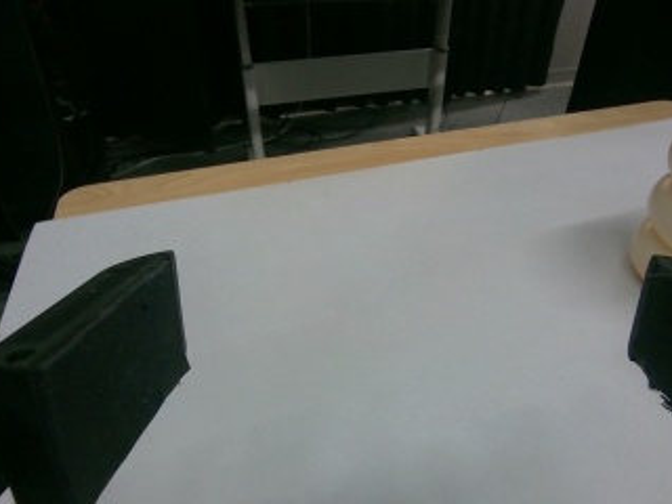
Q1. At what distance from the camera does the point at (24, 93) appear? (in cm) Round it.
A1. 117 cm

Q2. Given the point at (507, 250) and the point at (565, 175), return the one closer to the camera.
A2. the point at (507, 250)

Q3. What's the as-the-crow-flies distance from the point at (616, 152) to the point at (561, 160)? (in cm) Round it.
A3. 7 cm

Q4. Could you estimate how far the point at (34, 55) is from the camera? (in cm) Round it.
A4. 113 cm

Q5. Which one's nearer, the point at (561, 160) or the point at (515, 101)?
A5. the point at (561, 160)

